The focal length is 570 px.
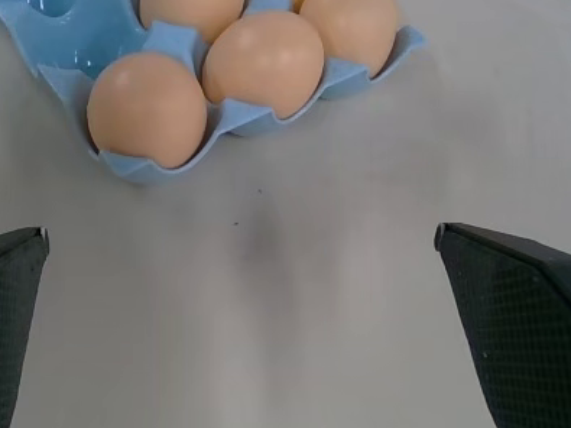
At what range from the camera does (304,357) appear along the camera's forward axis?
0.561 feet

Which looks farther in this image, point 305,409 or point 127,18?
point 127,18

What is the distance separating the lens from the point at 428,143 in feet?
0.78

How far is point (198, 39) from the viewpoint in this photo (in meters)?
0.21

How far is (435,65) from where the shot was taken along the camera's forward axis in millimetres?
273

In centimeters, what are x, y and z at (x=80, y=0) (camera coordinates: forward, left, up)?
(22.0, 8.3, 8.6)

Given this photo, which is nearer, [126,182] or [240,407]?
[240,407]

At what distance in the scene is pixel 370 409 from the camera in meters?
0.16

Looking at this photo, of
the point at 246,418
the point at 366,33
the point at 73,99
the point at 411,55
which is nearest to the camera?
the point at 246,418

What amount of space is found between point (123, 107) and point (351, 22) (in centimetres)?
9.7

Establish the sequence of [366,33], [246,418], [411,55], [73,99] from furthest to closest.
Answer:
[411,55], [366,33], [73,99], [246,418]

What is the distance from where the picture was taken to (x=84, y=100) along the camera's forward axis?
188 millimetres

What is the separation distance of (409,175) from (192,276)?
9.5 centimetres

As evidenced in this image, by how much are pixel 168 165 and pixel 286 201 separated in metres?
0.05

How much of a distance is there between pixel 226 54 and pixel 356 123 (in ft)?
0.22

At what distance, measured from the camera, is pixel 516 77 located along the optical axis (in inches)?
10.87

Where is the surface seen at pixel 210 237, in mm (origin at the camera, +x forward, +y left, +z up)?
(193, 26, -8)

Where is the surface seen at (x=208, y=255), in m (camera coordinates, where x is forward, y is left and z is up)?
(0.189, 0.025, -0.013)

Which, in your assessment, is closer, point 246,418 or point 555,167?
point 246,418

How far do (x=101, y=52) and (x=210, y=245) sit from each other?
3.79 inches

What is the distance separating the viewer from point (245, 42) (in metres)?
0.20

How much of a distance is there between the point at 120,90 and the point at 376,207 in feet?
0.33

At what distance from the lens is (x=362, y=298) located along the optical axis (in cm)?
18.7
